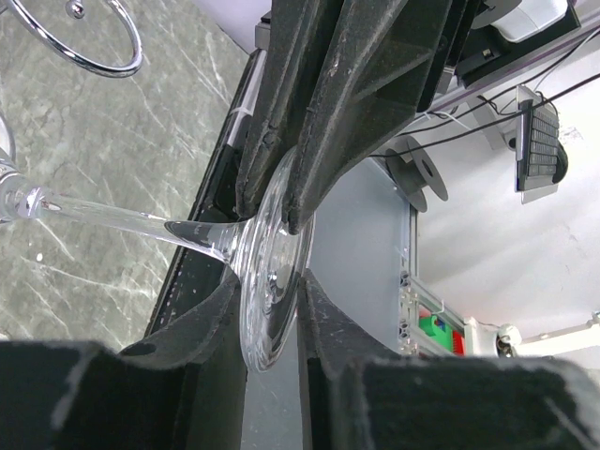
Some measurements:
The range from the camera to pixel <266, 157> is 0.102 m.
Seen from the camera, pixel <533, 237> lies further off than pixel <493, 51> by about 1.032 m.
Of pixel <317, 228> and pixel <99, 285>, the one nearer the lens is pixel <99, 285>.
